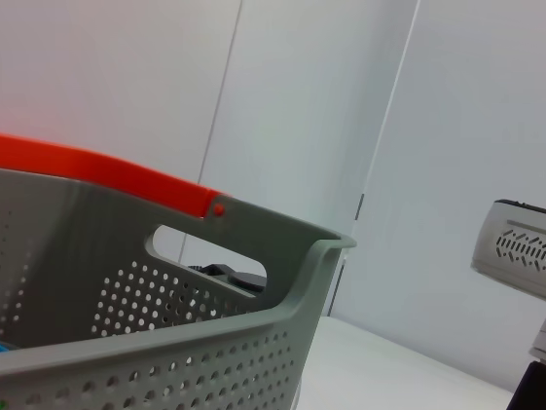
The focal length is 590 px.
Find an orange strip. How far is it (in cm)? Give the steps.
Pixel: (16, 153)
Opposite edges: (101, 185), (108, 155)
Apparent size = √((108 - 101)² + (185 - 155)²) = 31 px
True size ≈ 2.4 cm
Distance = focal length × true size / apparent size = 590 × 2.4 / 31 = 45.7 cm
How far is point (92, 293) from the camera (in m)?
0.47
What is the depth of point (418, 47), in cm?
90.8
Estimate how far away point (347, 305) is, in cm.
96.5
